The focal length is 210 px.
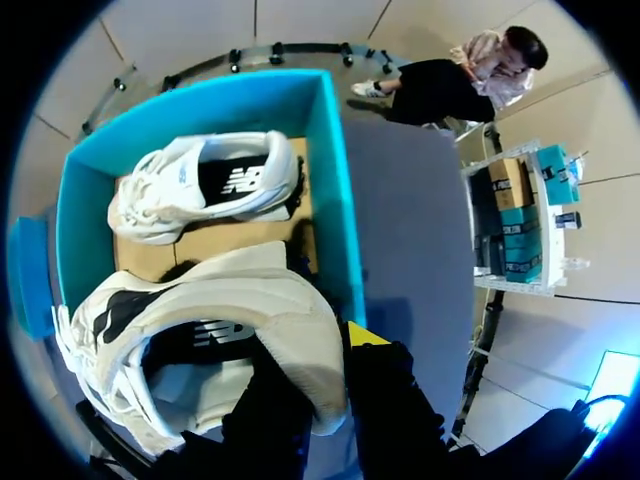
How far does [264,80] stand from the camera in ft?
0.485

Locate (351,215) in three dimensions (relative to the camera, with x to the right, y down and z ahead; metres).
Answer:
(0.013, -0.023, 0.158)

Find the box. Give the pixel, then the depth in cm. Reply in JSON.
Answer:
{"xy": [335, 191], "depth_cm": 17.1}

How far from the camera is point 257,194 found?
17.9cm

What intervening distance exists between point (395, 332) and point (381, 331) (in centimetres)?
2.8

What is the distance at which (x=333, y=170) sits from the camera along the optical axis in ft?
0.548

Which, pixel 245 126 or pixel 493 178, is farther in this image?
pixel 493 178

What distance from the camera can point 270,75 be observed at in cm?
14.3

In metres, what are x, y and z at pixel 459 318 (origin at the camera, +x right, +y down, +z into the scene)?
(0.258, 0.149, 0.360)

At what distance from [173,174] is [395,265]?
1.049 feet

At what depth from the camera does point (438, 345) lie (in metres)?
0.347

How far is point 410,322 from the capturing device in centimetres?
32.9

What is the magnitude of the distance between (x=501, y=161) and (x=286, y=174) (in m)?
1.227

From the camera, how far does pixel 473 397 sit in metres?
1.282

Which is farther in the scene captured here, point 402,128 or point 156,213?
point 402,128

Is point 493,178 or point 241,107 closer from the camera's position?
point 241,107

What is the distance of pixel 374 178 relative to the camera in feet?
1.041

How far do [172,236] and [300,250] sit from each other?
0.183 m
